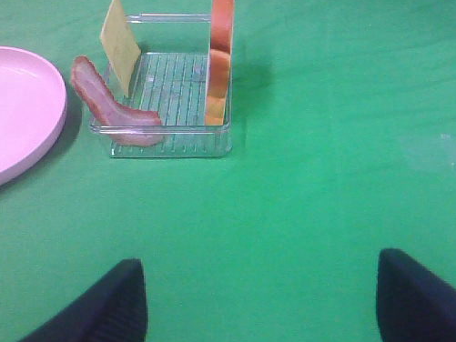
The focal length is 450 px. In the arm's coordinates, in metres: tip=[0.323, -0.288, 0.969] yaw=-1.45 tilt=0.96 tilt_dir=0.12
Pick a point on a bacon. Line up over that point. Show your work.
Bacon: pixel (89, 85)
Spot straight below the gripper: below the picture
Gap right in the picture ~ -0.145 m
Gap up in the picture ~ 0.262 m
Picture right, in the arm's axes = (cos(yaw), sin(yaw)) = (cos(-1.45), sin(-1.45)) = (0.121, -0.993)
Picture up, in the arm's axes = (-sin(yaw), cos(yaw)) = (0.993, 0.121)
Move = gap right * picture right + gap up * picture up = -0.145 * (0.121, -0.993) + 0.262 * (0.993, 0.121) = (0.243, 0.176) m
Goal = tip + move = (0.323, -0.288) + (0.243, 0.176) = (0.566, -0.112) m
Distance to move = sqrt(0.243**2 + 0.176**2) = 0.300 m
Lined up to begin with (within 0.02 m)? 0.300 >= 0.02, so no
